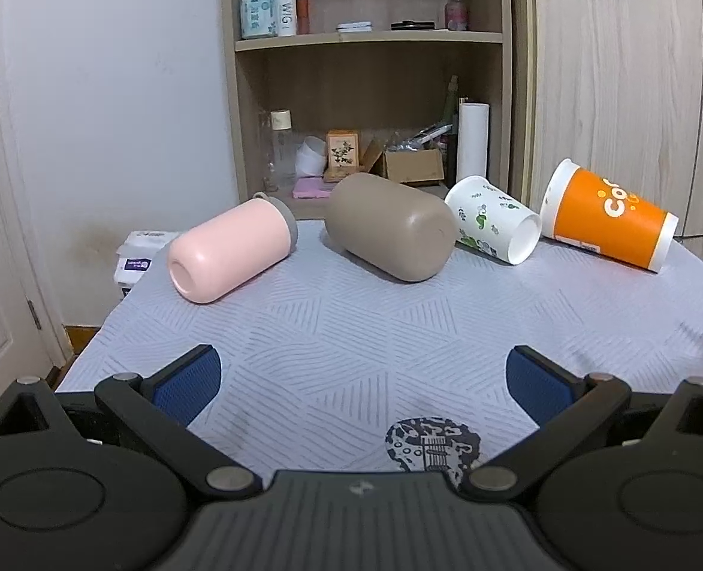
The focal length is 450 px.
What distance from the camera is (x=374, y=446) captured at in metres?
0.23

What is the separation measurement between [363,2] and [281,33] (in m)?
0.28

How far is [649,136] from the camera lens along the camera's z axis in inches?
25.70

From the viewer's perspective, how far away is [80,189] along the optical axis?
1157 mm

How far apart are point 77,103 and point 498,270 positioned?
1227mm

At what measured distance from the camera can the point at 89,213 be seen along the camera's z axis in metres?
1.20

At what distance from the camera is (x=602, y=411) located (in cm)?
7.7

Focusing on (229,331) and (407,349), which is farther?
(229,331)

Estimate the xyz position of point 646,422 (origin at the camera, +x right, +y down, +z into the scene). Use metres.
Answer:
(0.066, 0.032, 0.081)

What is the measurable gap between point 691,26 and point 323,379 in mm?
879

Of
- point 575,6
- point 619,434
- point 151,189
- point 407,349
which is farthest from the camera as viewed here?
point 151,189

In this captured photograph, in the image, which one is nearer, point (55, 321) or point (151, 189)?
point (151, 189)

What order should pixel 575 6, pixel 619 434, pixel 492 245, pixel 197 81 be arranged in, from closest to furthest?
pixel 619 434
pixel 492 245
pixel 575 6
pixel 197 81

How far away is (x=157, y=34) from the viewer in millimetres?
954

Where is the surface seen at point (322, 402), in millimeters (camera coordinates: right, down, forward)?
(-17, 69, 257)

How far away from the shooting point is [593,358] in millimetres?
271

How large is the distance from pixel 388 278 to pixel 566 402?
0.952ft

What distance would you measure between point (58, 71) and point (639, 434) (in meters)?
1.43

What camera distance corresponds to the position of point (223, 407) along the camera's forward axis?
0.25 m

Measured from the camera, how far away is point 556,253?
16.42 inches

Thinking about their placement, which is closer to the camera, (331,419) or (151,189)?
(331,419)

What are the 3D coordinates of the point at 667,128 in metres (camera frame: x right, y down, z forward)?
(0.591, -0.279, 0.642)

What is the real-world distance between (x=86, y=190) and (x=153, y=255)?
46.1 cm
